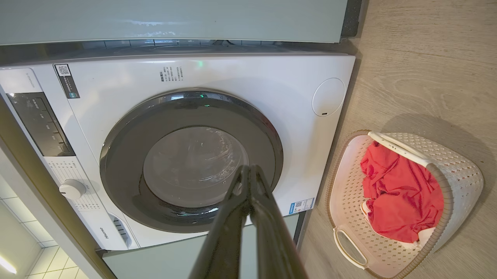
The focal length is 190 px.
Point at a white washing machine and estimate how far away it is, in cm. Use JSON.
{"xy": [145, 125], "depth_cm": 42.6}
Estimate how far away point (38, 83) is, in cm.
36.6
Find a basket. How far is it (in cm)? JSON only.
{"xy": [392, 260], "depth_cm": 39.2}
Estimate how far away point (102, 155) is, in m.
0.433
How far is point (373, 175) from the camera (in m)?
0.441
